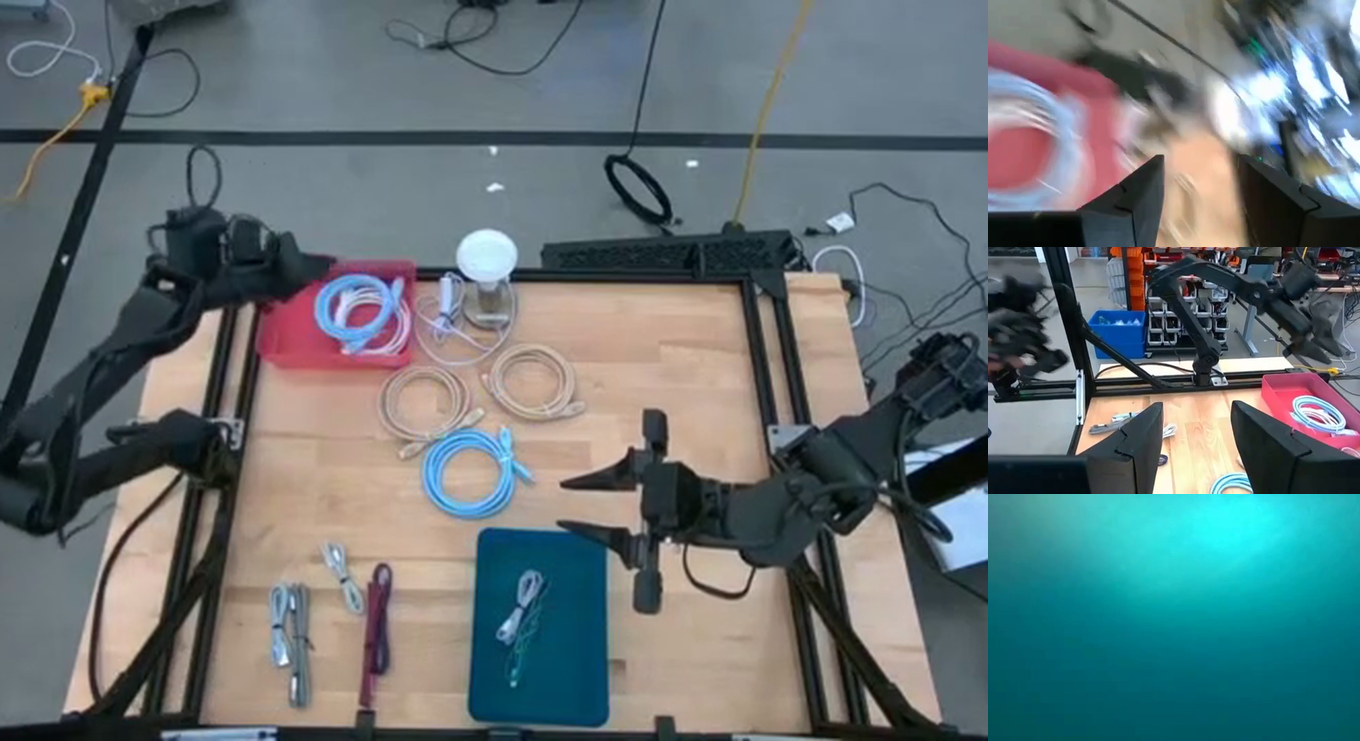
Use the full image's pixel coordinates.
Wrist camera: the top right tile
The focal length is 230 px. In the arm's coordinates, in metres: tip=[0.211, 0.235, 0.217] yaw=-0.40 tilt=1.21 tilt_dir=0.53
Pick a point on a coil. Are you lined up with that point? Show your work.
Coil: pixel (1015, 120)
Where the gripper would land if it went straight down: (1010, 199)
Error right in the picture ≈ -0.016 m, ignoring height (the point only appears right of the landing spot because of the viewpoint)
Error up in the picture ≈ 0.075 m
Picture right, in the arm's axes = (cos(yaw), sin(yaw)) = (cos(-0.40), sin(-0.40)) = (0.921, -0.389)
Picture up, in the arm's axes = (-sin(yaw), cos(yaw)) = (0.389, 0.921)
Move = error right × picture right + error up × picture up = -0.016 × (0.921, -0.389) + 0.075 × (0.389, 0.921) = (0.014, 0.075) m
New position = tip + move = (0.211, 0.235) + (0.014, 0.075) = (0.225, 0.310) m
Length of the move = √(0.014² + 0.075²) = 0.076 m
Lined up (within 0.02 m)? 0.076 ≥ 0.02, so no
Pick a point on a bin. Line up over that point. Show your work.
Bin: pixel (1104, 127)
Where the gripper would land if it went straight down: (1010, 199)
Error right in the picture ≈ 0.072 m
Error up in the picture ≈ 0.099 m
Picture right, in the arm's axes = (cos(yaw), sin(yaw)) = (cos(-0.40), sin(-0.40)) = (0.921, -0.389)
Picture up, in the arm's axes = (-sin(yaw), cos(yaw)) = (0.389, 0.921)
Move = error right × picture right + error up × picture up = 0.072 × (0.921, -0.389) + 0.099 × (0.389, 0.921) = (0.105, 0.063) m
New position = tip + move = (0.211, 0.235) + (0.105, 0.063) = (0.316, 0.298) m
Length of the move = √(0.105² + 0.063²) = 0.122 m
Lined up already (within 0.02 m)? 0.122 ≥ 0.02, so no
